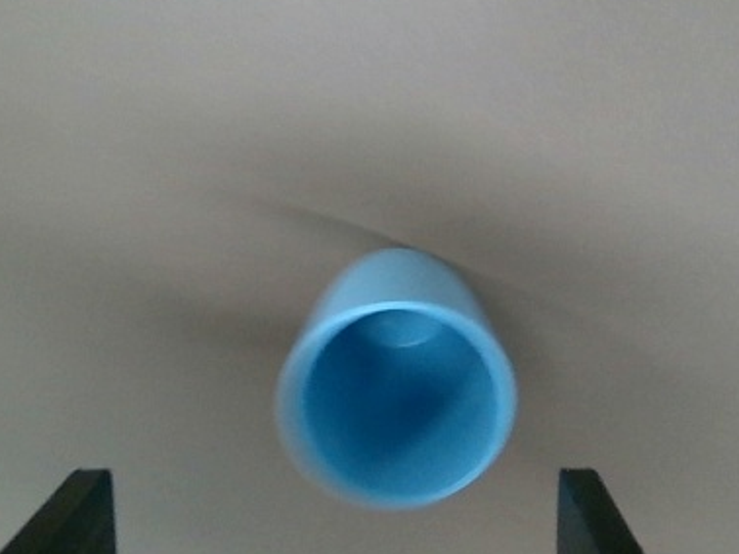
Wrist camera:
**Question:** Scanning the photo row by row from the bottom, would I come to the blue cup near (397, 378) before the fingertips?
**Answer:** no

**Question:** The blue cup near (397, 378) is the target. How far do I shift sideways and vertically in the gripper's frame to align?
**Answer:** right 0.6 inches, then down 1.1 inches

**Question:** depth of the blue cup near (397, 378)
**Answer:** 12.6 inches

